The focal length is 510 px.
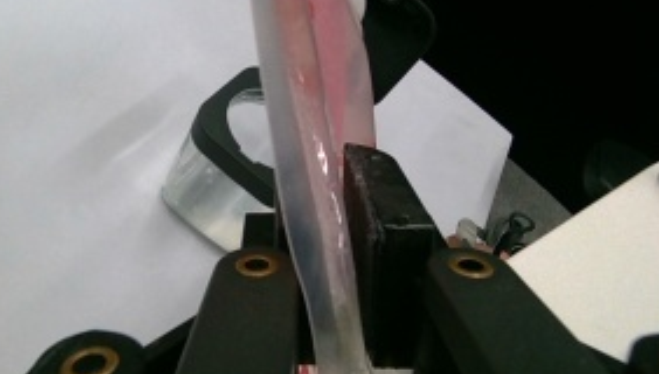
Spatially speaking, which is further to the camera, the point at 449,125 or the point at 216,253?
the point at 449,125

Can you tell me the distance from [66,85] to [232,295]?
30.8 centimetres

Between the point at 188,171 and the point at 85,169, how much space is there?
0.070 meters

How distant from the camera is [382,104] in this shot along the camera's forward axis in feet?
1.565

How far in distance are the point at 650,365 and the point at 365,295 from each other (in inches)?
1.49

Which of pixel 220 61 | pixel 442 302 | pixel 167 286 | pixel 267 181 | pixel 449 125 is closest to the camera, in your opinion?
pixel 442 302

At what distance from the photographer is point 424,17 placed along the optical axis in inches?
10.69

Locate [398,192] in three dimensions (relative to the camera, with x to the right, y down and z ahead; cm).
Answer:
(1.2, 0.1, 9.1)

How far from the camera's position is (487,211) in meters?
0.480

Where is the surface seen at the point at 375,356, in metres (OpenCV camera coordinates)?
(0.007, 0.027, 0.082)

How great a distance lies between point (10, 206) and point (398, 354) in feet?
0.854

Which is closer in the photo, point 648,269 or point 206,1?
point 648,269

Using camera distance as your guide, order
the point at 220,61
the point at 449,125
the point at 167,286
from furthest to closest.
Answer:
1. the point at 449,125
2. the point at 220,61
3. the point at 167,286

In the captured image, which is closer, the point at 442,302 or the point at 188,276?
the point at 442,302

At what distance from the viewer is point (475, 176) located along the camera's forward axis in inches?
19.55

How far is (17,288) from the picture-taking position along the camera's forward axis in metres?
0.245

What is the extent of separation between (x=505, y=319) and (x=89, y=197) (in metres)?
0.278

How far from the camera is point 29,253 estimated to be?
0.256 m

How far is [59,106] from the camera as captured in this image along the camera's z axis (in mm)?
308

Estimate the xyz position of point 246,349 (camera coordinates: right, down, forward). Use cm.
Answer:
(-1.0, 1.9, 5.9)

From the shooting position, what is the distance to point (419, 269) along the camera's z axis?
81 millimetres

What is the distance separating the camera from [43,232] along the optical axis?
0.265 metres
